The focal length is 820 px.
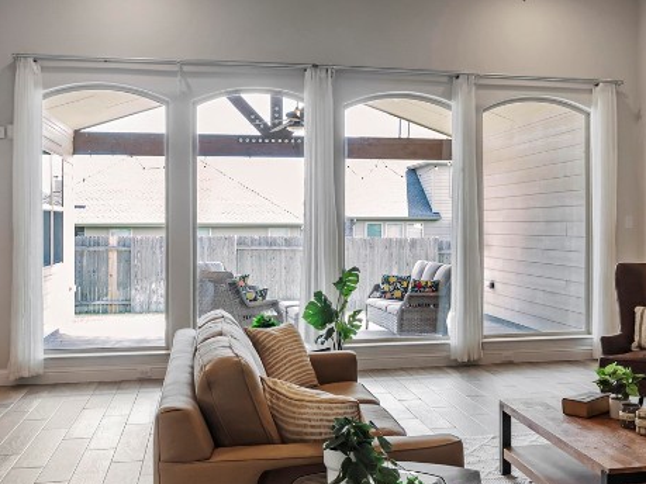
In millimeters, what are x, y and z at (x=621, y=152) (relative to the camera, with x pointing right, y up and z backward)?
(2754, 824, -7343)

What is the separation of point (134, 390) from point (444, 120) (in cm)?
346

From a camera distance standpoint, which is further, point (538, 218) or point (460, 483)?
point (538, 218)

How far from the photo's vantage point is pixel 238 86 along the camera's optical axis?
7006mm

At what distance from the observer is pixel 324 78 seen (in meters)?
6.94

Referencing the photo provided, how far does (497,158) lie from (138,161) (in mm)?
3199

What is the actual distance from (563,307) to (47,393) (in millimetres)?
4505

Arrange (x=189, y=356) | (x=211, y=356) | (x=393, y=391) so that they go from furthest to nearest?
(x=393, y=391) → (x=189, y=356) → (x=211, y=356)

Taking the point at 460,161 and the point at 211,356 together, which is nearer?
the point at 211,356

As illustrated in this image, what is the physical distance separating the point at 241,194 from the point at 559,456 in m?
4.03

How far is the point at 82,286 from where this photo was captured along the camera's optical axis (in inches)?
288

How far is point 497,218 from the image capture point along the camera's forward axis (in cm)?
764

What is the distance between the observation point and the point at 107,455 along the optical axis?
4.67 meters

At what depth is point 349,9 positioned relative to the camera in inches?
276

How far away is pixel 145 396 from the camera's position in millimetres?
6249

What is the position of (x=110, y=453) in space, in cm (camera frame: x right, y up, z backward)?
(-116, -117, -469)

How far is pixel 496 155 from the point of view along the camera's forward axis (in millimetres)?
7552

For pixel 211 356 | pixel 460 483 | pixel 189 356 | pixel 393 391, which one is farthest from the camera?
pixel 393 391

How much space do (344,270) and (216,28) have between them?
2.27 m

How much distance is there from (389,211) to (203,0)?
2377mm

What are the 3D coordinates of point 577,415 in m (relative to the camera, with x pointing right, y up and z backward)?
(1.20, -0.81, -3.74)

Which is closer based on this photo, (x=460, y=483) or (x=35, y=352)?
(x=460, y=483)

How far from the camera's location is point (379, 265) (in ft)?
24.5
